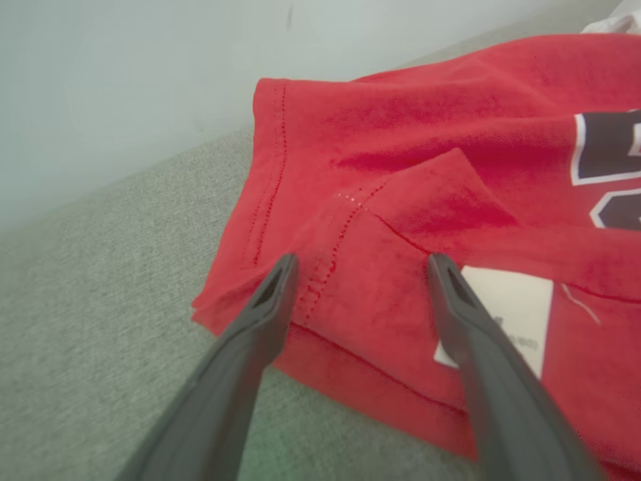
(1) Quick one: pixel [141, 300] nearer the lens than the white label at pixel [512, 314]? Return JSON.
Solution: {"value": false}
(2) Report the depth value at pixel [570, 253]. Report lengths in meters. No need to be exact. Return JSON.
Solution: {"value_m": 0.09}
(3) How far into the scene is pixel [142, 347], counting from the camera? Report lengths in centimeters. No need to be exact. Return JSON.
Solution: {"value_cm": 11}
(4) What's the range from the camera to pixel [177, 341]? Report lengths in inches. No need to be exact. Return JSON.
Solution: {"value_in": 4}
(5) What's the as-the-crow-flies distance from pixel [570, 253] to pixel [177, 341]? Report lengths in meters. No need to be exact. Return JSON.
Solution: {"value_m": 0.13}
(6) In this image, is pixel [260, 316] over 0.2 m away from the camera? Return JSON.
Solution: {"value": false}
